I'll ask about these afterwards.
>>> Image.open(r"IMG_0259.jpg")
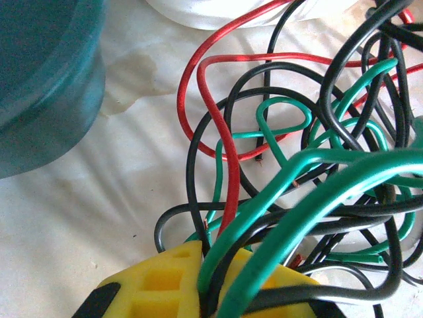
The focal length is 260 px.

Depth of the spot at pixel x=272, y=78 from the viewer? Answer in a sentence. The estimated depth of the spot at pixel x=272, y=78 from the camera is 14.3 cm.
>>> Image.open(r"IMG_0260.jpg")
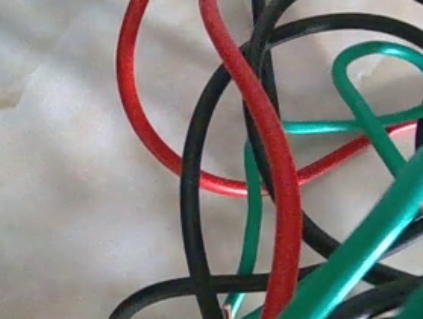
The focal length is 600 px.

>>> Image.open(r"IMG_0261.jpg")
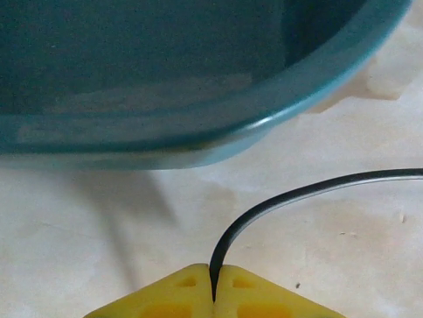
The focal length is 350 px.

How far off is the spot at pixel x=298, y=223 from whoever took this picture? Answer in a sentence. Along the camera's viewing axis, the spot at pixel x=298, y=223 is 10.7 cm out.
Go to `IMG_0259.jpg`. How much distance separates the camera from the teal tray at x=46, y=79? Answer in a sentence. The range from the camera to the teal tray at x=46, y=79 is 5.5 cm.
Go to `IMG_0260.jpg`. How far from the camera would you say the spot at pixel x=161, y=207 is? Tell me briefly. The depth of the spot at pixel x=161, y=207 is 12.9 cm.
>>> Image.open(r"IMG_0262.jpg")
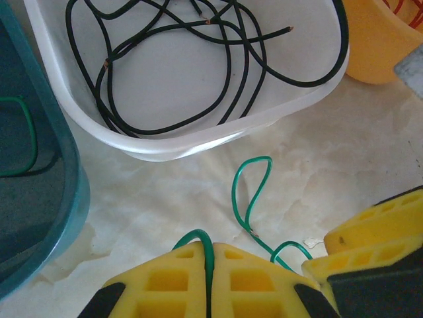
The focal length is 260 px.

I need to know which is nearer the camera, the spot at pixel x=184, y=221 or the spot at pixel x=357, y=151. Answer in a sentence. Comparing the spot at pixel x=184, y=221 with the spot at pixel x=357, y=151, the nearer to the camera is the spot at pixel x=184, y=221.
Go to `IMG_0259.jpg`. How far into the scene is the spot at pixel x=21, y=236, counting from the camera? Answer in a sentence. From the lens, the spot at pixel x=21, y=236 is about 10.6 cm away.
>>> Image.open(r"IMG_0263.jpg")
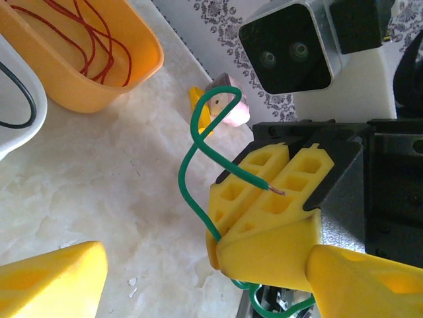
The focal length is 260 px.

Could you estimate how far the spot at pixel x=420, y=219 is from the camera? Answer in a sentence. The range from the camera to the spot at pixel x=420, y=219 is 11.1 cm.
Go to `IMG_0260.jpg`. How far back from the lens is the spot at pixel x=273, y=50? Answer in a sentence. The camera sees the spot at pixel x=273, y=50 at a depth of 14.1 cm.
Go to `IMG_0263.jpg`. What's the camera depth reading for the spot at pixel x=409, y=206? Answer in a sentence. The camera sees the spot at pixel x=409, y=206 at a depth of 11.3 cm.
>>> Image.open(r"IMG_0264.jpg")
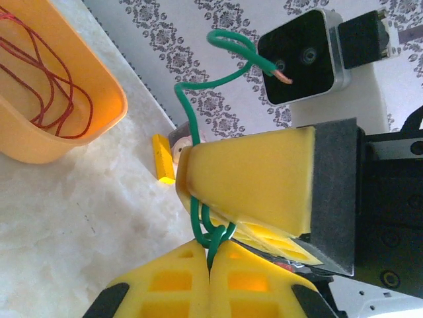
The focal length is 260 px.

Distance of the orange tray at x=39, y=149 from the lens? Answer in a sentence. The camera sees the orange tray at x=39, y=149 at a depth of 23.7 cm.
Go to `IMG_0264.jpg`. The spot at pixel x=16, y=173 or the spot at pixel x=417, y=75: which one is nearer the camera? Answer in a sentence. Between the spot at pixel x=16, y=173 and the spot at pixel x=417, y=75, the lens is nearest to the spot at pixel x=16, y=173.
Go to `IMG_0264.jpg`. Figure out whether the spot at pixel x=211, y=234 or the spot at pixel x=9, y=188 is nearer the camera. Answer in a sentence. Checking the spot at pixel x=9, y=188 against the spot at pixel x=211, y=234, the one with less depth is the spot at pixel x=211, y=234.
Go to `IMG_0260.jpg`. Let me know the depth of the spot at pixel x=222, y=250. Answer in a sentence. Judging by eye, the spot at pixel x=222, y=250 is 12.9 cm from the camera.
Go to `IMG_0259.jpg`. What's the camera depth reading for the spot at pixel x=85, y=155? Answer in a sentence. The spot at pixel x=85, y=155 is at a depth of 11.7 cm.
